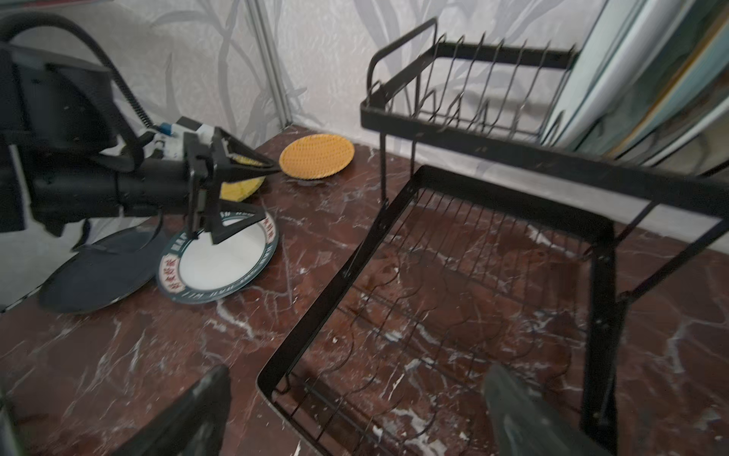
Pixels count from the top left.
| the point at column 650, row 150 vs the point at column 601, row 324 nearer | The point at column 650, row 150 |
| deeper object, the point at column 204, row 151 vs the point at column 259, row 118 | The point at column 259, row 118 |
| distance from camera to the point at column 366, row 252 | 14.9 inches |
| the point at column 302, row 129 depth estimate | 29.4 inches |
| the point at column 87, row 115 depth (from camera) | 8.0 inches |
